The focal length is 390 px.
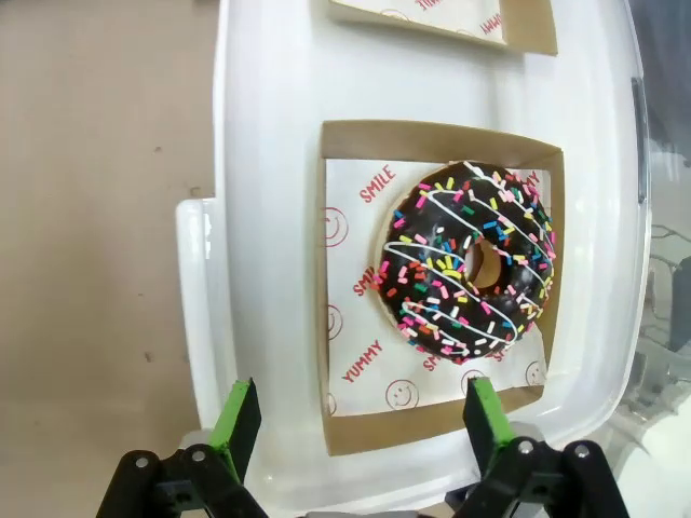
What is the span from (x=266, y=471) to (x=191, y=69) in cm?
20.3

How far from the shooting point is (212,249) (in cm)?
14.3

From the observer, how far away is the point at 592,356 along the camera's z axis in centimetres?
25.2

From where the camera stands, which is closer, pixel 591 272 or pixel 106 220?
pixel 106 220

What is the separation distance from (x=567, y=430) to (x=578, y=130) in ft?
0.69

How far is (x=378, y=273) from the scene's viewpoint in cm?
16.3

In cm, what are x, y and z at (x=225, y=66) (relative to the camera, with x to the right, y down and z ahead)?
(-4.8, -7.9, 13.5)

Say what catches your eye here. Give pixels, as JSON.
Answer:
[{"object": "holder", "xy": [432, 437]}, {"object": "donut", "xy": [466, 274]}]

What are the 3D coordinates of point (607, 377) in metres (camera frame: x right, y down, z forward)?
(0.208, 0.088, 0.252)

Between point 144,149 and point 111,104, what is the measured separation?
0.03 meters

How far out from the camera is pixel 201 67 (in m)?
0.15

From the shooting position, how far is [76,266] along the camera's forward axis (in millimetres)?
150

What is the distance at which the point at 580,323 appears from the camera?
9.49 inches

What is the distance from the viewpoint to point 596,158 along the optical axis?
0.733 ft

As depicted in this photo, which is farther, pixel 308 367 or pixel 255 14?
pixel 308 367

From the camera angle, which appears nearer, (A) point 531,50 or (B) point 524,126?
(A) point 531,50

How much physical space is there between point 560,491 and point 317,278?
0.12m

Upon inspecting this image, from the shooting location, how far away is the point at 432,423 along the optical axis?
185 millimetres
